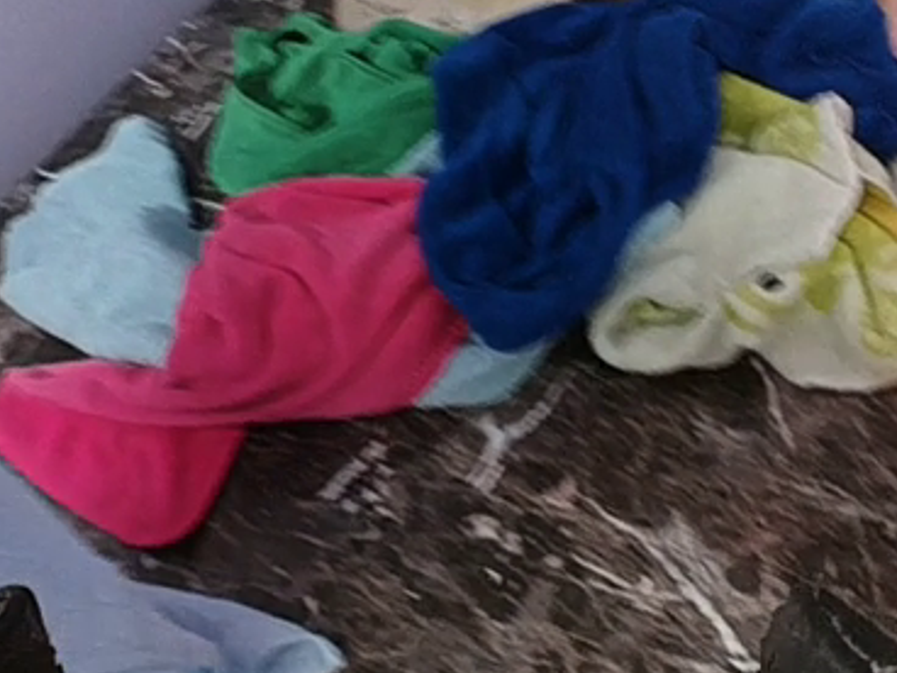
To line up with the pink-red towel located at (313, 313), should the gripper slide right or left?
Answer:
left
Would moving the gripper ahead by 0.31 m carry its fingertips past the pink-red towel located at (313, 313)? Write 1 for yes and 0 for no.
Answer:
1
